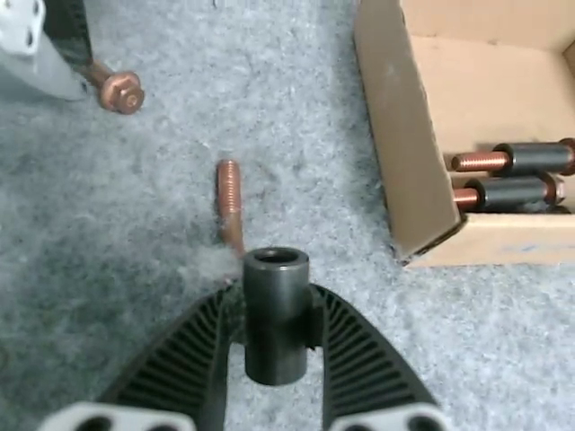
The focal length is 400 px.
From the camera, how far is the black sleeve located at (274, 268), in millimetres? Use a full sentence.
The estimated depth of the black sleeve located at (274, 268) from the camera is 110 mm.
For the log: distance between the point at (328, 33) and the black sleeve located at (274, 268), in millimetres? Use a full sentence.
The real-world distance between the point at (328, 33) and the black sleeve located at (274, 268) is approximately 171 mm.
If I'm looking through this camera, how far away is the point at (350, 249), in millimetres? Use a full sentence.
The point at (350, 249) appears at a camera distance of 178 mm.
How far is the point at (361, 365) from me, looking through this camera, in millimetres? Use a full sentence.
The distance between the lens and the point at (361, 365) is 89 mm.
Which one is more distant from the lens: the point at (73, 257) or the point at (328, 33)? Use a full sentence.
Of the point at (73, 257) and the point at (328, 33), the one farther from the camera is the point at (328, 33).
Is the point at (481, 218) further back in the scene than the point at (222, 142)? (Y/N)
N.
What depth would a depth sensor at the camera report for the point at (50, 188), in millimetres? Use a full sentence.
Along the camera's viewing axis, the point at (50, 188) is 161 mm out.
What is the true 3D distance from the point at (50, 188) to the point at (350, 249), in millimetres? Use a full sentence.
The direct distance between the point at (50, 188) and the point at (350, 249) works out to 125 mm.
